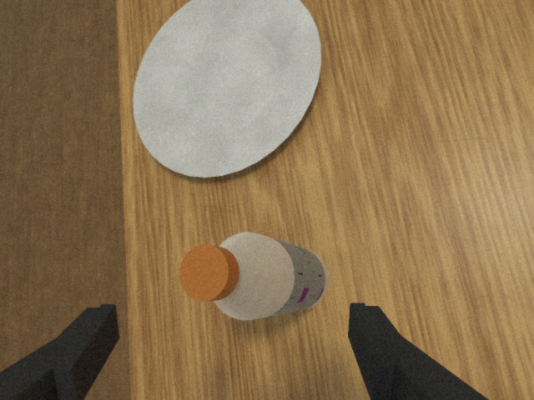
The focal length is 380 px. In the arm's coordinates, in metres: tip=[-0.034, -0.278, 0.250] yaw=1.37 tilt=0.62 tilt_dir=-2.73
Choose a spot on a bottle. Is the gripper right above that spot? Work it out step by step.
Bottle: at (254, 277)
Where the gripper would land if it went straight down: (347, 300)
Error right in the image ≈ -0.027 m
Error up in the image ≈ 0.018 m
Image right, in the arm's axes = (cos(yaw), sin(yaw)) = (cos(1.37), sin(1.37)) = (0.199, 0.980)
Image up, in the arm's axes = (-sin(yaw), cos(yaw)) = (-0.980, 0.199)
Move = error right × image right + error up × image up = -0.027 × (0.199, 0.980) + 0.018 × (-0.980, 0.199) = (-0.023, -0.023) m
New position = tip + move = (-0.034, -0.278) + (-0.023, -0.023) = (-0.057, -0.301) m
Distance to move = √((-0.023)² + (-0.023)²) = 0.033 m
Lined up (within 0.02 m)? 0.033 ≥ 0.02, so no
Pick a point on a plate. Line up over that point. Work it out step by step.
Plate: at (226, 83)
Where the gripper would land if it went straight down: (347, 300)
Error right in the image ≈ -0.123 m
Error up in the image ≈ 0.238 m
Image right, in the arm's axes = (cos(yaw), sin(yaw)) = (cos(1.37), sin(1.37)) = (0.199, 0.980)
Image up, in the arm's axes = (-sin(yaw), cos(yaw)) = (-0.980, 0.199)
Move = error right × image right + error up × image up = -0.123 × (0.199, 0.980) + 0.238 × (-0.980, 0.199) = (-0.258, -0.073) m
New position = tip + move = (-0.034, -0.278) + (-0.258, -0.073) = (-0.292, -0.351) m
Distance to move = √((-0.258)² + (-0.073)²) = 0.268 m
Lined up before moving (within 0.02 m)? 0.268 ≥ 0.02, so no
